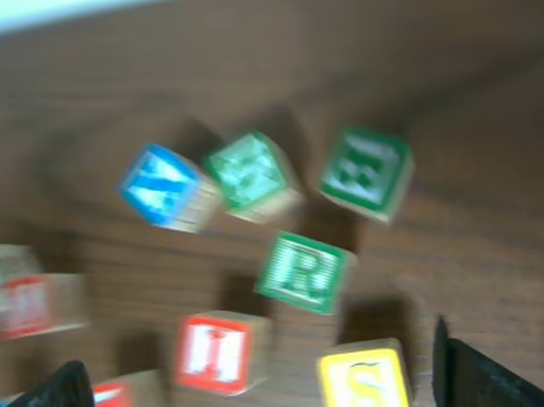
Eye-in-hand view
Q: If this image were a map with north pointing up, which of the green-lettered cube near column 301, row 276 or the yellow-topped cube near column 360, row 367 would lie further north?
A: the green-lettered cube
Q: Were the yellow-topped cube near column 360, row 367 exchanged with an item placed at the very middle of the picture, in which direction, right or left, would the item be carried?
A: right
